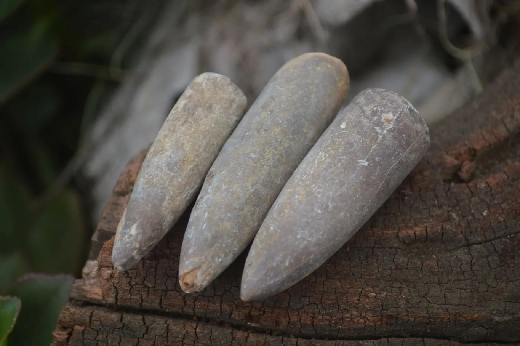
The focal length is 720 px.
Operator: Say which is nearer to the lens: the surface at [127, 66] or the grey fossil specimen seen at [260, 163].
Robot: The grey fossil specimen seen at [260, 163].
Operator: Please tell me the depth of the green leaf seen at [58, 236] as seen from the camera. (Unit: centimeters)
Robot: 26.6 cm.
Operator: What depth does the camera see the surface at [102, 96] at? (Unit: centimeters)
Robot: 30.4 cm.
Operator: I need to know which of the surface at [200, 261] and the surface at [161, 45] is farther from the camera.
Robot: The surface at [161, 45].
